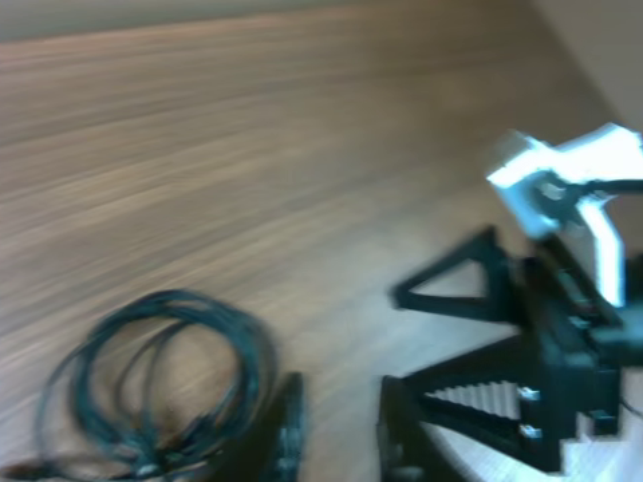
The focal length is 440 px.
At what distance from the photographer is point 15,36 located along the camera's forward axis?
37.9 centimetres

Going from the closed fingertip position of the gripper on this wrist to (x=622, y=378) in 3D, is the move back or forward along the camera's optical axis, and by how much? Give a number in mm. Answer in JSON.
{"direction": "forward", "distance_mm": 75}

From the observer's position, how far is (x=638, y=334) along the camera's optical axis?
18.2cm

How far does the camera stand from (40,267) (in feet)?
1.037

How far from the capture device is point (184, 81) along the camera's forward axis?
0.421 metres

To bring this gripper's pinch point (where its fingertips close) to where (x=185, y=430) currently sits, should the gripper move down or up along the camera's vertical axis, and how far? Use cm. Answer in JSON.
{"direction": "down", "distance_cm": 9.8}

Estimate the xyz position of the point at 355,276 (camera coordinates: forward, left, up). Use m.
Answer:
(0.406, -0.032, -0.033)

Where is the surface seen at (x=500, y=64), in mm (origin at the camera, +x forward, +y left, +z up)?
(642, -271, 267)

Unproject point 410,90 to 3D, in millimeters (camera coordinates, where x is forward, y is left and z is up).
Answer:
(541, -112, 190)

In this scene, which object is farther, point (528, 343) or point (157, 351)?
point (157, 351)

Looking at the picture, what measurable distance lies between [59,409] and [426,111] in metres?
0.475

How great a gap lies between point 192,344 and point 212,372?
2.6 cm

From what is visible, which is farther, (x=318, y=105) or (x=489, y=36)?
(x=489, y=36)

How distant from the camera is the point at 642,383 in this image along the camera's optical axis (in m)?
0.491

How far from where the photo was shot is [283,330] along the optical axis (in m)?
0.362

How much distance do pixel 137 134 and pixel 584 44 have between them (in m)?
0.770

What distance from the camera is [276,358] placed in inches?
13.80

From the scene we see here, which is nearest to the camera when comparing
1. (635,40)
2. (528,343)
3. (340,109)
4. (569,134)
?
(528,343)

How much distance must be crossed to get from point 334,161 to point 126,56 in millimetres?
216

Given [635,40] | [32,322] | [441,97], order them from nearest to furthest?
[32,322], [441,97], [635,40]

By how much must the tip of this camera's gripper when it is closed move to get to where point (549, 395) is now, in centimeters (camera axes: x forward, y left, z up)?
(7.0, -8.5, -2.7)

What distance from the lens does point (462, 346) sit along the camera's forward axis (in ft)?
1.378

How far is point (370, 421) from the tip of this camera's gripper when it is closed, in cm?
28.9

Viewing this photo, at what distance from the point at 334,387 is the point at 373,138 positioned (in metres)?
0.271

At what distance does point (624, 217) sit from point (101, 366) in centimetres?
68.0

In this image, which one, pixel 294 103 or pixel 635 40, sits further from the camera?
pixel 635 40

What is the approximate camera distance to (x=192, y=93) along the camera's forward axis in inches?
16.52
